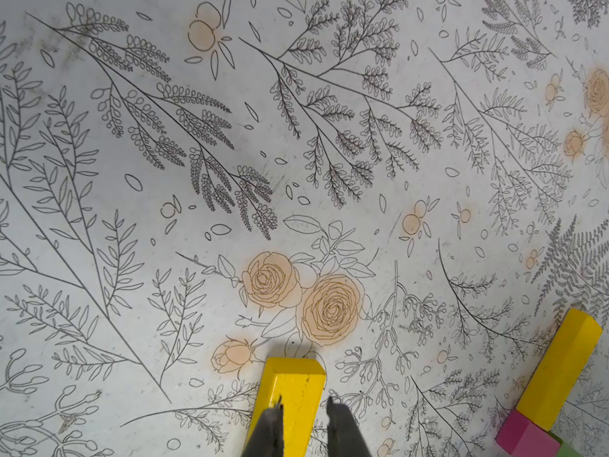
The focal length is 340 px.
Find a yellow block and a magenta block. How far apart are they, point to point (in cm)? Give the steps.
Yellow block: at (545, 394), depth ≈ 26.5 cm
Magenta block: at (522, 438), depth ≈ 26.3 cm
Gap in the image plane ≈ 3.7 cm
Depth gap = 26.5 - 26.3 = 0.2 cm
Distance = √(gap in the image plane² + depth gap²) = √(3.7² + 0.2²) = 3.7 cm
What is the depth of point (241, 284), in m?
0.163
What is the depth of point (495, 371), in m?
0.255
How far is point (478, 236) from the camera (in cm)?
22.0
